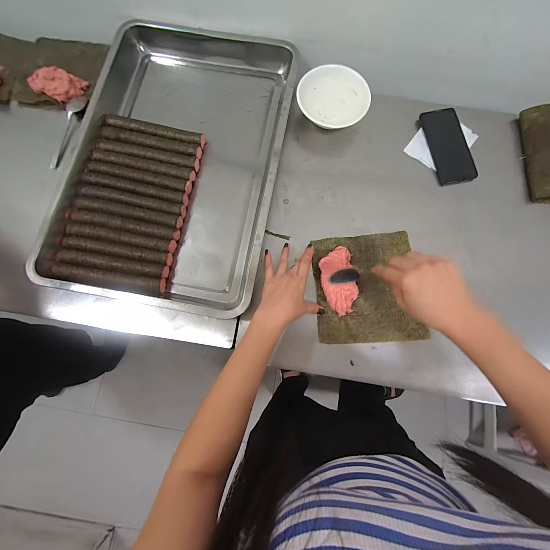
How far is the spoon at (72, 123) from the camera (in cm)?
53.4
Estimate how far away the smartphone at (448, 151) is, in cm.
53.5
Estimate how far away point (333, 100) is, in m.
0.510
